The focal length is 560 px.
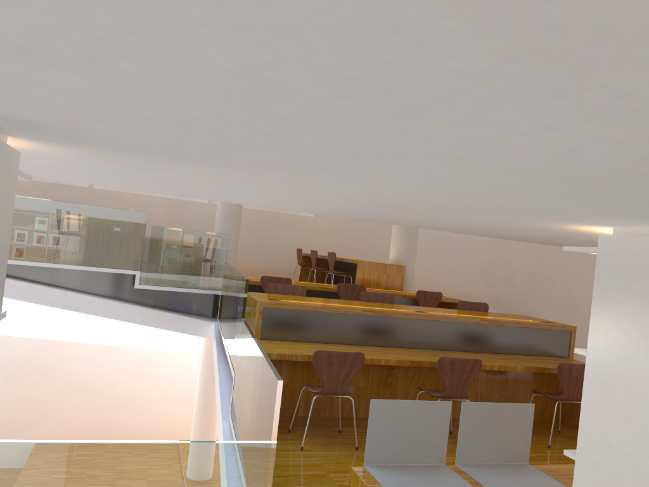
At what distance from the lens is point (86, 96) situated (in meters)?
0.77

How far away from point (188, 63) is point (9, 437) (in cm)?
1166

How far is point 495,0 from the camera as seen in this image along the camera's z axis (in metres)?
0.37

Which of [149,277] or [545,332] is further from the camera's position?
[149,277]

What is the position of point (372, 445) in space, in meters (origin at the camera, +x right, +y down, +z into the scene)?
(0.24, 1.01, 2.80)

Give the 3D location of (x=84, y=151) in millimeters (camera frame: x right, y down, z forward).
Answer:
(-580, -222, 1360)

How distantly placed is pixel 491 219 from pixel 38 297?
6.29m

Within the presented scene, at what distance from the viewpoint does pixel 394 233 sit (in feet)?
29.6

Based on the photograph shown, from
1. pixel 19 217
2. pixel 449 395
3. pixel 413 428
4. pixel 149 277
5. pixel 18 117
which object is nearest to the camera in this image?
pixel 18 117

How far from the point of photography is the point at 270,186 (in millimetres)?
1687

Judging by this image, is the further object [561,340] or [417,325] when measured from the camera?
[561,340]

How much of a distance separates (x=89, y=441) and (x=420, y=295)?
18.1 feet

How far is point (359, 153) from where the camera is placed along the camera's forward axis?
3.19ft

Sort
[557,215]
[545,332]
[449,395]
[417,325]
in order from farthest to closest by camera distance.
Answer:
[545,332] → [417,325] → [449,395] → [557,215]

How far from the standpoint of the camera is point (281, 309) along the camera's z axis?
4.63 m

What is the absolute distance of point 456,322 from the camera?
16.8 ft

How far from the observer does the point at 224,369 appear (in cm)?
576

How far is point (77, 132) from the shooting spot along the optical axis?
1.09 m

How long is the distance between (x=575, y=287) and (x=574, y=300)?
170 millimetres

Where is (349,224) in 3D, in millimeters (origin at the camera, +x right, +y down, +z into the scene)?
(536, -414, 12028)

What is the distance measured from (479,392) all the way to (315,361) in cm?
202

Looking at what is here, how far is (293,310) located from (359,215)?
2.28 meters
